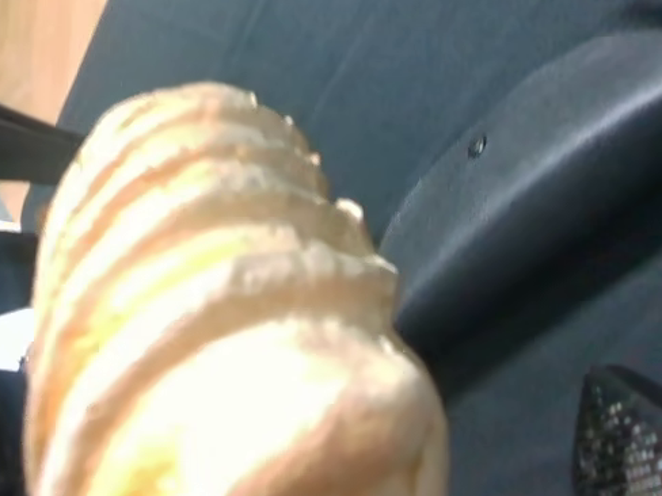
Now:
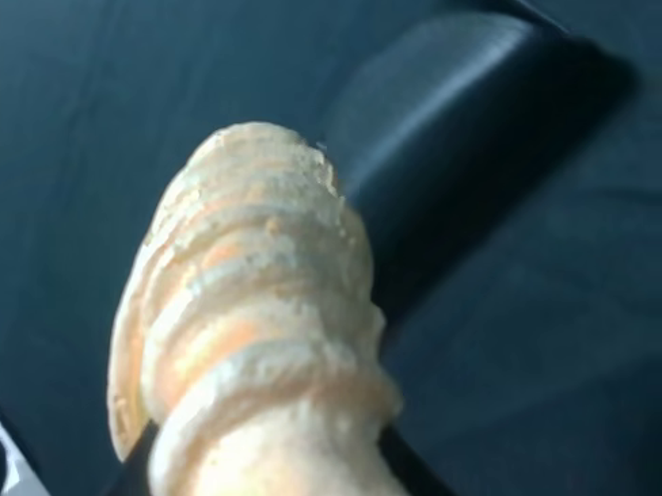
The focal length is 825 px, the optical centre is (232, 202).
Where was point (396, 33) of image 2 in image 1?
[569, 40]
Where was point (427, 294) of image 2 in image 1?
[574, 307]
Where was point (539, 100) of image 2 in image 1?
out of view
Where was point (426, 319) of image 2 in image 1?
[569, 331]
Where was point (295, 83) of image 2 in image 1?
[450, 81]
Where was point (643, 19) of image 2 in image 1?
out of view
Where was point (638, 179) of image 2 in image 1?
out of view
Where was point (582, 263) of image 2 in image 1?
out of view
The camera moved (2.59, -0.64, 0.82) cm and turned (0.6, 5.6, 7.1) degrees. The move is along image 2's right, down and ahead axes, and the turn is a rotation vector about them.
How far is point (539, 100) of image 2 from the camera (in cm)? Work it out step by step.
Same point in image 1: out of view, so can't triangulate
Depth ≈ 26.8 cm
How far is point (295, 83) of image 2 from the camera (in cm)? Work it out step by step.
Same point in image 1: (450, 81)
Lens distortion: small
Corrected for the turn = (450, 81) rotated by (-0.6, -5.6, -7.1) degrees = (350, 72)
Shift in x = 350 − 295 = 55 px
Pixels from centre = 350 − 232 = 118 px
Depth = (focal length × move right − pixels from centre × move ahead) / shift = (825 × 2.59 − 118 × 0.82) / 55 = (2136.75 − 96.76) / 55 = 2039.99 / 55 = 37.1 cm
